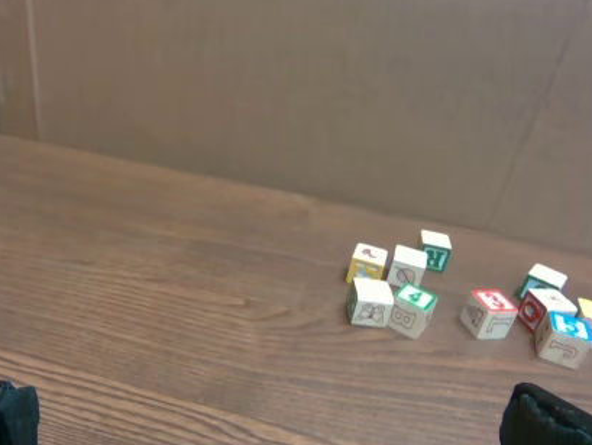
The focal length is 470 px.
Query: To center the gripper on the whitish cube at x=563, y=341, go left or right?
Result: Right, as far as I can tell.
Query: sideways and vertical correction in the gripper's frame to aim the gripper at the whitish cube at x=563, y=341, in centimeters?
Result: Go 25.3 cm right and 16.5 cm down.
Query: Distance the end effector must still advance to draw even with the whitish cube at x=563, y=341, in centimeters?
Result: It's 23.4 cm.
